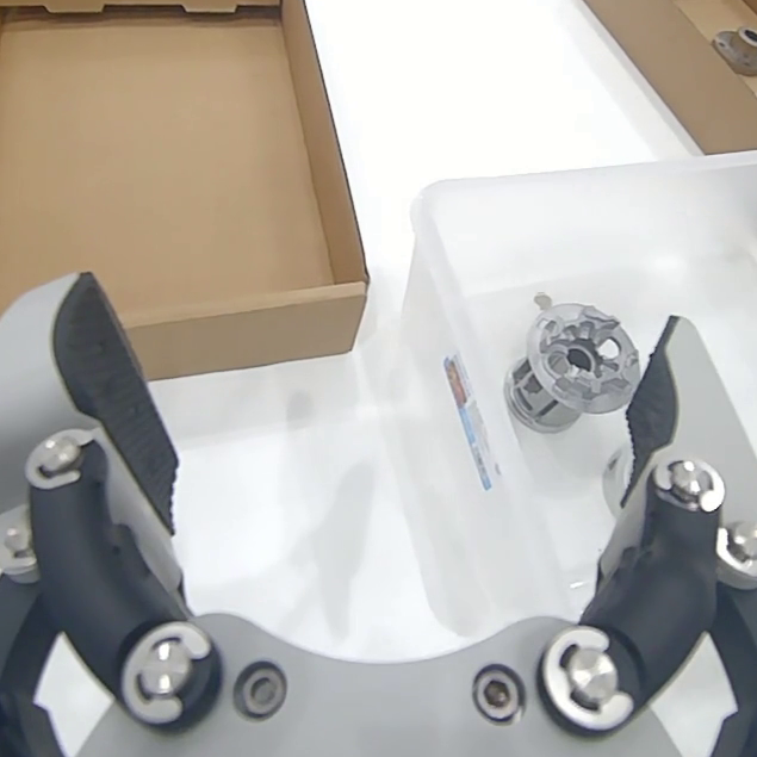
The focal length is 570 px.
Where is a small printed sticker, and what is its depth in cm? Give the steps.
Location: (471, 421)
Opposite edges: (449, 355), (493, 487)
Size in pixels = √((493 − 449)² + (487 − 355)²) = 139 px
Real size ≈ 5.6 cm
Depth = focal length × real size / size in pixels = 570 × 5.6 / 139 = 23.0 cm
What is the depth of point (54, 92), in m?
0.38
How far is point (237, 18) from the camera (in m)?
0.44
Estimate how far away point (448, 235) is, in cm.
28.8
